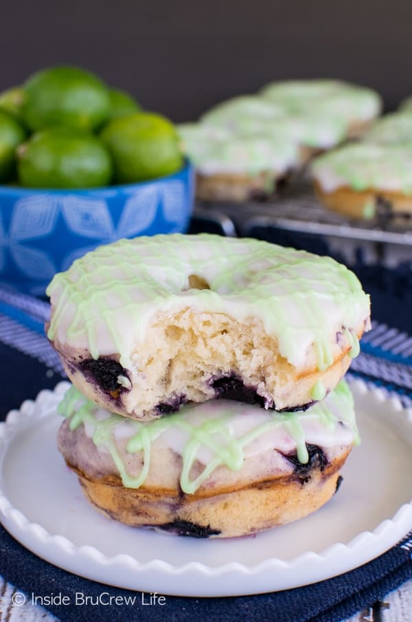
Relative to the camera, the point at (278, 513) sits at a depth of 0.33 m.
The distance between the lens and the point at (399, 437) is 0.36 m.
From the viewpoint, the green lime at pixel (63, 160) is farther than the bitten donut at pixel (204, 324) by approximately 0.17 m.
Looking through the camera, the point at (176, 508) is about 0.32 m away.
A string stretched from the green lime at pixel (63, 160) to the bitten donut at pixel (204, 324) would measure 0.20 m.
The camera depth at the point at (95, 266) is 0.34 m.
Straight-line distance, the point at (399, 437) to the point at (176, 508): 0.08 m.
